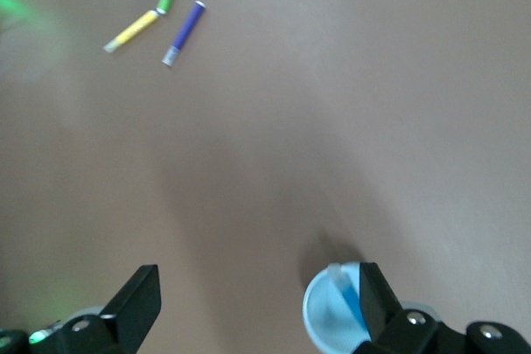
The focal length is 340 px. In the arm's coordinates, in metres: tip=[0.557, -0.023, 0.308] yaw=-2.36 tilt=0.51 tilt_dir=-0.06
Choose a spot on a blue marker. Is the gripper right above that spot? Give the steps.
Blue marker: at (352, 300)
Going straight down, the gripper lands at: (355, 245)
Offset right in the picture: about 0.002 m
Offset up in the picture: about -0.056 m
Picture right, in the arm's axes = (cos(yaw), sin(yaw)) = (cos(-2.36), sin(-2.36)) = (-0.710, -0.704)
Picture up, in the arm's axes = (-sin(yaw), cos(yaw)) = (0.704, -0.710)
Move = offset right * picture right + offset up * picture up = 0.002 * (-0.710, -0.704) + (-0.056) * (0.704, -0.710) = (-0.041, 0.038) m
Goal = tip + move = (0.557, -0.023) + (-0.041, 0.038) = (0.516, 0.015) m
Length of the move = sqrt((-0.041)^2 + 0.038^2) = 0.056 m
Lined up (within 0.02 m)? 0.056 >= 0.02, so no
